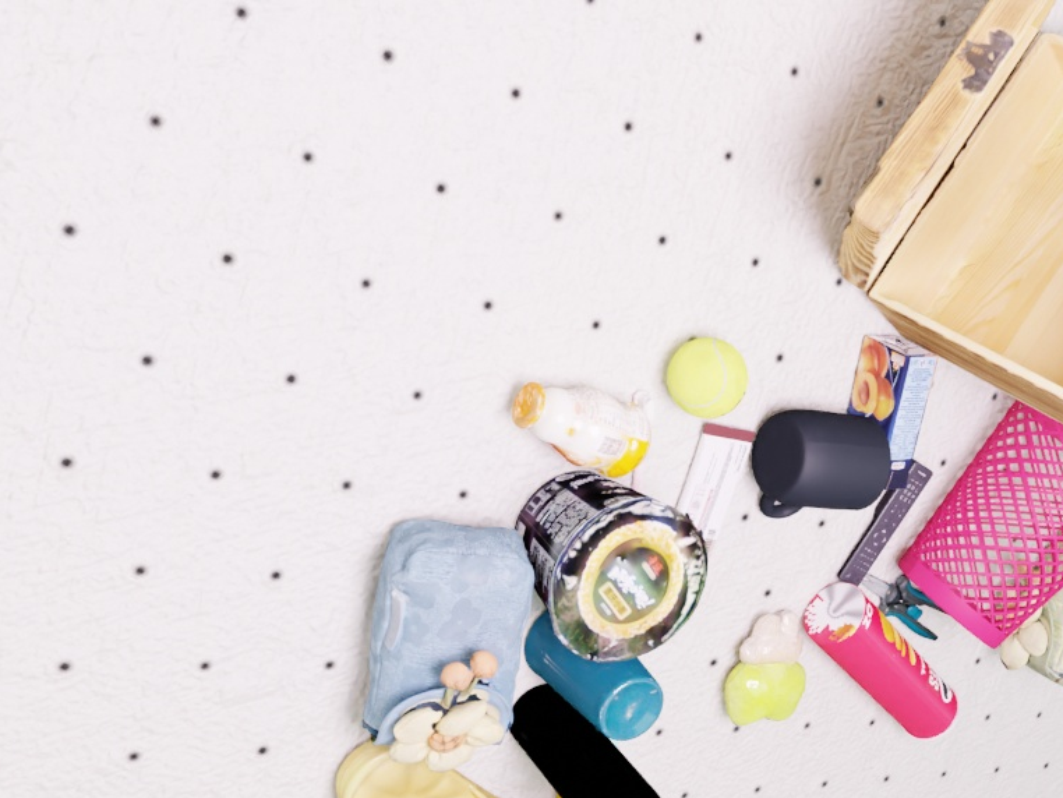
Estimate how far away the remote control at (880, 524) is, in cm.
124.3
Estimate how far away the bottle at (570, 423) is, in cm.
98.2
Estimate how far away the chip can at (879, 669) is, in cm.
129.0
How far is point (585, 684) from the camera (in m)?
1.015
